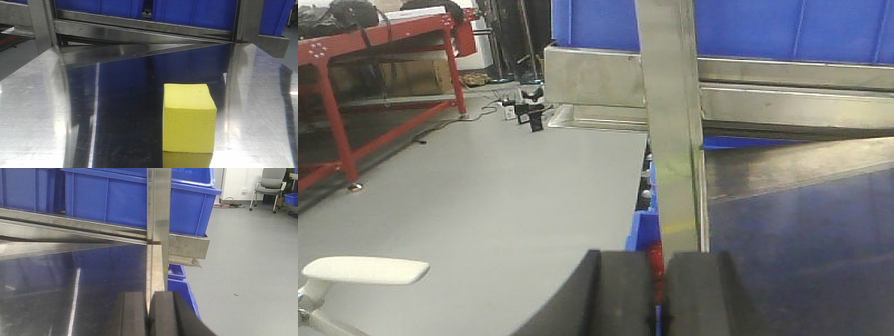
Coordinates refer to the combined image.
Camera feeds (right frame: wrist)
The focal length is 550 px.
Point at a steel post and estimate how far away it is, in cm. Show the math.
Pixel: (670, 87)
Edges: (645, 92), (698, 86)
Size in the image = √((698 − 645)² + (92 − 86)²) = 53 px
Real size ≈ 6.0 cm
Depth = focal length × real size / size in the image = 550 × 6.0 / 53 = 62.3 cm
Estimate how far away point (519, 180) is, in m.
2.515
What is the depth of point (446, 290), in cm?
179.5
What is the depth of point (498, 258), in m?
1.909
